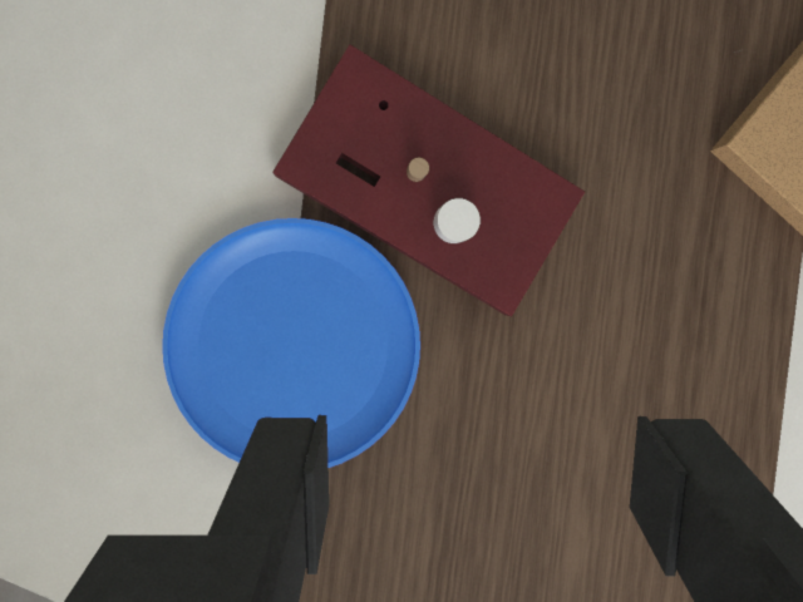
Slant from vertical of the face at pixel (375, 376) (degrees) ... 89°
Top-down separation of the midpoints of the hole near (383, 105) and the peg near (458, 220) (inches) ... 2.9 inches
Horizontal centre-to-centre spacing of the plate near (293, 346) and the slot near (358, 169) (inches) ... 4.0 inches
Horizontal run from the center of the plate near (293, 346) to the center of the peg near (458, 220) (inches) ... 4.4 inches
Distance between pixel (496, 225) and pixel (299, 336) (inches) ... 5.0 inches
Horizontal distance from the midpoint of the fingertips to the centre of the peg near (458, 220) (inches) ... 3.1 inches
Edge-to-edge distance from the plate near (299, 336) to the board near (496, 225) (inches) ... 0.2 inches
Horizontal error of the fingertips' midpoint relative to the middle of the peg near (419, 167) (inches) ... 3.9 inches
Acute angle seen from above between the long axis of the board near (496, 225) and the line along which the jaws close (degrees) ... 31°
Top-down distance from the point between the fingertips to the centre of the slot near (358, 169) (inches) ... 3.9 inches
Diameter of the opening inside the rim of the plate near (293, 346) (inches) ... 5.3 inches
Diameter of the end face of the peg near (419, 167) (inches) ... 0.4 inches
